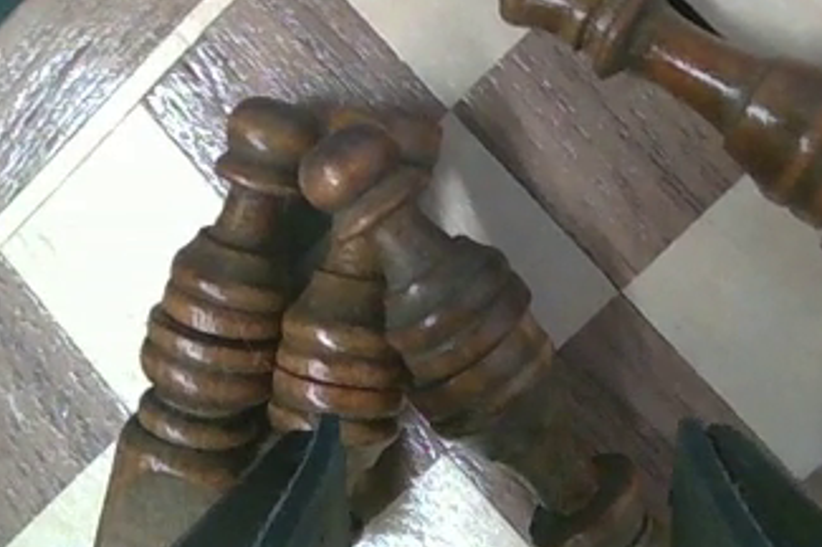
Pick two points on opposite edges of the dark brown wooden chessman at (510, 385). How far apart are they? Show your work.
Actual span ≈ 1.4 cm
Edges: (438, 429), (552, 360)
Span in the image = sqrt((552 - 438)^2 + (429 - 360)^2) = 133 px
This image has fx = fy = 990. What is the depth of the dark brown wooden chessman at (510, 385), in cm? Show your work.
Distance = focal length * actual span / span in the image = 990 * 1.4 / 133 = 10.4 cm
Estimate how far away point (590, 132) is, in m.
0.121
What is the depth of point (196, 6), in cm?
13.1
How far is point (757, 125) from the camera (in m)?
0.104
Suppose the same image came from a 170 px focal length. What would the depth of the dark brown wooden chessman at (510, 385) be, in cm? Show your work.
Distance = focal length * actual span / span in the image = 170 * 1.4 / 133 = 1.8 cm
